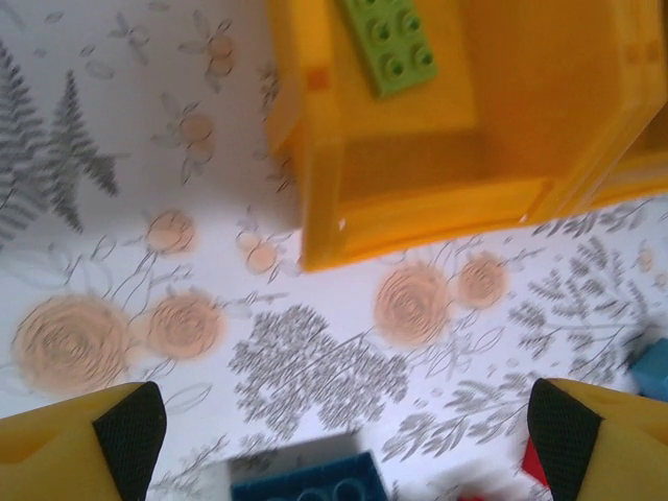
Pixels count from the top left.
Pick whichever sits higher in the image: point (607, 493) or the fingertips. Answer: The fingertips.
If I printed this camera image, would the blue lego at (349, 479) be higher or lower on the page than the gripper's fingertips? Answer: Lower.
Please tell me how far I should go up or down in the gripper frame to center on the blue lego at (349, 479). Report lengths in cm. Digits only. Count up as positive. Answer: -9
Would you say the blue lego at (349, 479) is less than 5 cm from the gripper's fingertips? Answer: Nope.
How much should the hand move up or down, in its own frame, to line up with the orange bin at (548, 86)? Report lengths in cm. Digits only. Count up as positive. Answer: +6
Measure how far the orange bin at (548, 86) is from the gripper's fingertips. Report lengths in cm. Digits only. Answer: 15
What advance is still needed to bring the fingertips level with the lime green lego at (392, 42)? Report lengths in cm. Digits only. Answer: 14
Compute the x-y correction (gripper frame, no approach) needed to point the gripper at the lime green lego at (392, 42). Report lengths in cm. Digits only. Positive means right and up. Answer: +2, +8
